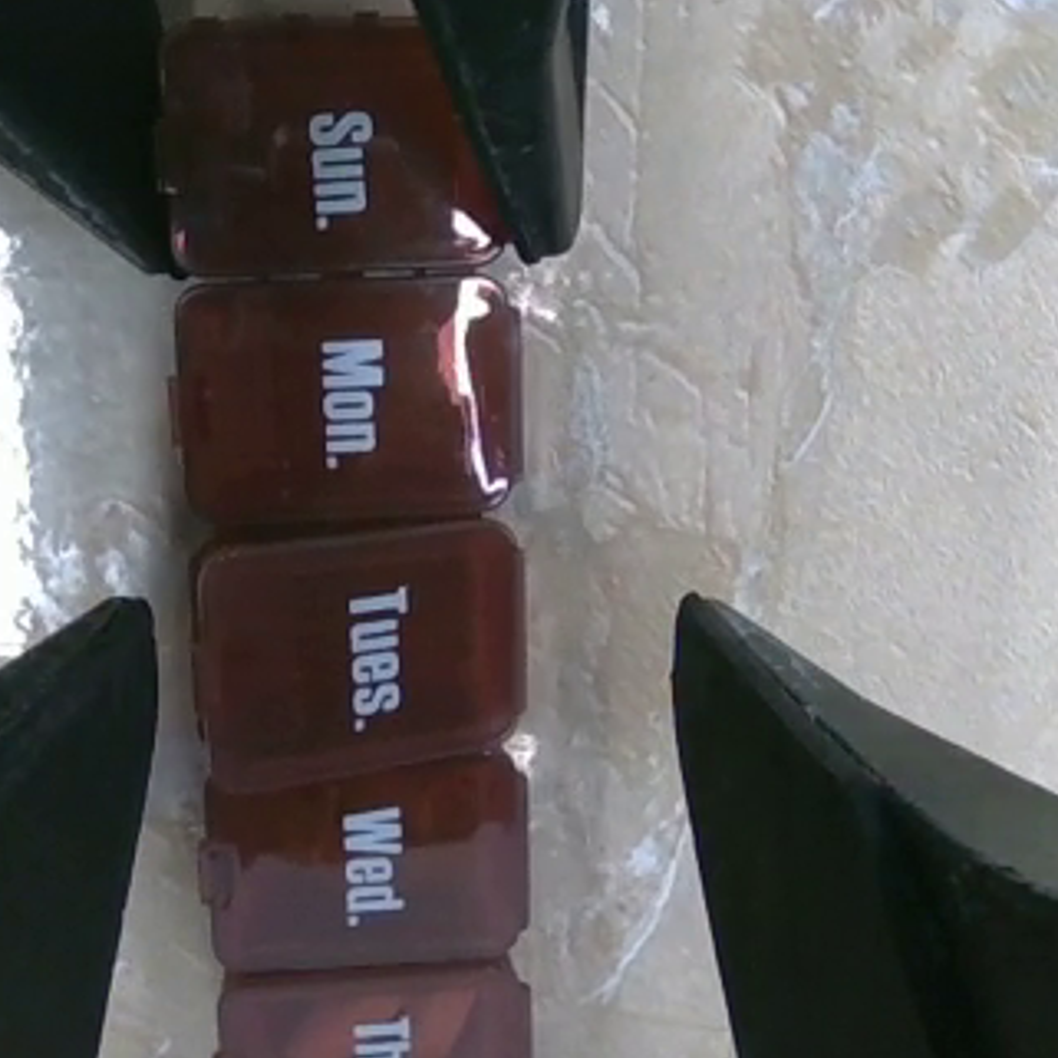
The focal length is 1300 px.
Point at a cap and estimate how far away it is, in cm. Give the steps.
Pixel: (314, 153)
Edge pixels: (324, 21), (331, 271)
Apparent size = sqrt((331 - 324)^2 + (271 - 21)^2) = 250 px
Physical size: about 2.7 cm
Distance from the camera = focal length * physical size / apparent size = 1300 * 2.7 / 250 = 14.0 cm
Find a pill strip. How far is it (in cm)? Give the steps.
Pixel: (351, 351)
Edge pixels: (194, 641), (523, 624)
Apparent size = sqrt((523 - 194)^2 + (641 - 624)^2) = 329 px
Physical size: about 3.9 cm
Distance from the camera = focal length * physical size / apparent size = 1300 * 3.9 / 329 = 15.4 cm
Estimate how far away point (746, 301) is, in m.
0.17
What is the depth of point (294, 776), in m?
0.15
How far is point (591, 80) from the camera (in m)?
0.17
